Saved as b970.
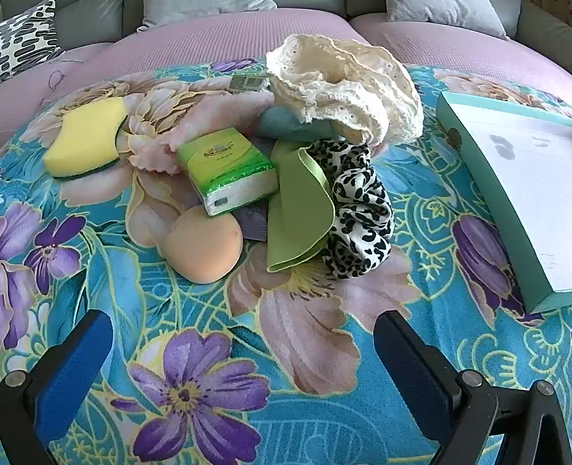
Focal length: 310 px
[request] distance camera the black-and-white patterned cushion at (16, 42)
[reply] 24.6in
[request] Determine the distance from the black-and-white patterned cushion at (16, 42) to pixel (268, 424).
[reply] 51.8in
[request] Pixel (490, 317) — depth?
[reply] 6.1in
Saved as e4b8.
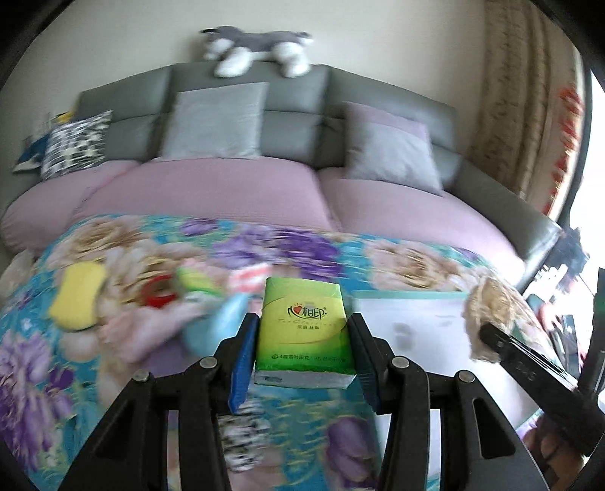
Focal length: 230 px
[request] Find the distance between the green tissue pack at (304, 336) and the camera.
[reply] 4.1in
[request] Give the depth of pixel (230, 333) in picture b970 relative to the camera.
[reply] 6.1in
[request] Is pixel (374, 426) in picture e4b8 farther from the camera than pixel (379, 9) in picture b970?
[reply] no
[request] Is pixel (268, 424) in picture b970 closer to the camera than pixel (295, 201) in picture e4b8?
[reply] yes
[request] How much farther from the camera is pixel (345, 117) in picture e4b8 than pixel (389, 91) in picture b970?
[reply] 26.5in
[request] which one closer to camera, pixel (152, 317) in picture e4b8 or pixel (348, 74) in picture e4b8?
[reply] pixel (152, 317) in picture e4b8
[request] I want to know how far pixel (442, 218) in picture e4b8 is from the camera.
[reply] 23.8in
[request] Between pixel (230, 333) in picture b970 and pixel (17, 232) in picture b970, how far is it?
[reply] 8.7in
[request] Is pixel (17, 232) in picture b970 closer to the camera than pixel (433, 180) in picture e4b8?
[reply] yes
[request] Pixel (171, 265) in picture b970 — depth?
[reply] 7.0in
